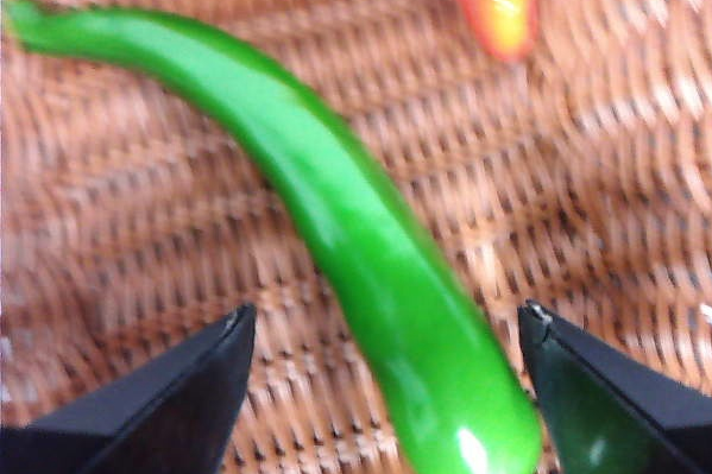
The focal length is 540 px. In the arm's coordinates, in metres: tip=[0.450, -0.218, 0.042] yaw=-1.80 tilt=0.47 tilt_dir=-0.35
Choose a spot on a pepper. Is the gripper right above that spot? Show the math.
Pepper: pixel (358, 223)
Where the gripper would land: (389, 320)
Offset right in the picture: about -0.007 m
Offset up in the picture: about 0.022 m
Picture right, in the arm's axes = (cos(yaw), sin(yaw)) = (cos(-1.80), sin(-1.80)) = (-0.227, -0.974)
Picture up, in the arm's axes = (-sin(yaw), cos(yaw)) = (0.974, -0.227)
Move = offset right * picture right + offset up * picture up = -0.007 * (-0.227, -0.974) + 0.022 * (0.974, -0.227) = (0.023, 0.002) m
New position = tip + move = (0.450, -0.218) + (0.023, 0.002) = (0.473, -0.216) m
Length of the move = sqrt(0.023^2 + 0.002^2) = 0.023 m
Lined up (within 0.02 m)? 0.023 >= 0.02, so no
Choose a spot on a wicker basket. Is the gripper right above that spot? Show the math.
Wicker basket: pixel (618, 163)
Where the gripper would land: (389, 320)
Offset right in the picture: about 0.055 m
Offset up in the picture: about 0.037 m
Picture right, in the arm's axes = (cos(yaw), sin(yaw)) = (cos(-1.80), sin(-1.80)) = (-0.227, -0.974)
Picture up, in the arm's axes = (-sin(yaw), cos(yaw)) = (0.974, -0.227)
Move = offset right * picture right + offset up * picture up = 0.055 * (-0.227, -0.974) + 0.037 * (0.974, -0.227) = (0.024, -0.062) m
New position = tip + move = (0.450, -0.218) + (0.024, -0.062) = (0.474, -0.280) m
Length of the move = sqrt(0.024^2 + (-0.062)^2) = 0.066 m
Lined up (within 0.02 m)? 0.066 >= 0.02, so no
